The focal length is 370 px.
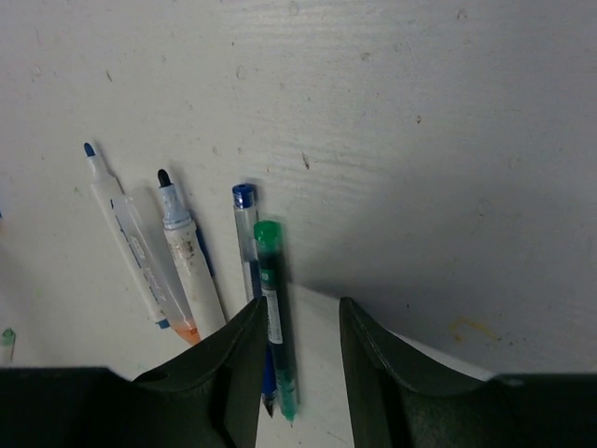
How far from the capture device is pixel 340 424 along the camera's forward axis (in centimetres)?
18.7

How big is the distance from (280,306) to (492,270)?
88 mm

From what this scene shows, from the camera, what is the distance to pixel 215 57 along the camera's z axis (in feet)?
0.434

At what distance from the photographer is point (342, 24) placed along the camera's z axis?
0.106 metres

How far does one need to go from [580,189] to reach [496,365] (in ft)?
0.220

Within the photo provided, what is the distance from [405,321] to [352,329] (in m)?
0.033

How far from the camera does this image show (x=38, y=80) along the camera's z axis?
0.194m

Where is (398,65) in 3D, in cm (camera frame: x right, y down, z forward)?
(2.6, -4.6, 10.3)

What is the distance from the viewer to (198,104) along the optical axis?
14.5 centimetres

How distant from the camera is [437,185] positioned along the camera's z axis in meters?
0.112

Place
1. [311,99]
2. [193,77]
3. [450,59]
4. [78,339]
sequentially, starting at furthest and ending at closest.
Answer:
1. [78,339]
2. [193,77]
3. [311,99]
4. [450,59]

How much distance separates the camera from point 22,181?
254 mm

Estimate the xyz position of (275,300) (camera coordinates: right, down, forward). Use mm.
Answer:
(-13, 31, 160)

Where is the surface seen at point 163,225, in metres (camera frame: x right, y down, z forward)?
(-0.072, -0.002, 0.185)

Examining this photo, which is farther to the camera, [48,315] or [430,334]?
[48,315]

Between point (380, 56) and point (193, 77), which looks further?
point (193, 77)

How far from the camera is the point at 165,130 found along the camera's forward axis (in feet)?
0.527

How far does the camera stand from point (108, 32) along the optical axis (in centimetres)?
15.3

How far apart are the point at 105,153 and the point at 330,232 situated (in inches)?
5.17

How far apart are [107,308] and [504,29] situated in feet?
0.947

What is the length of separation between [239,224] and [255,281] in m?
0.027

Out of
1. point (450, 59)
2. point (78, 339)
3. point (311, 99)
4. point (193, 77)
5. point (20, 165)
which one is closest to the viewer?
point (450, 59)

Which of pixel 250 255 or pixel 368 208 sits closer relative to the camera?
pixel 368 208
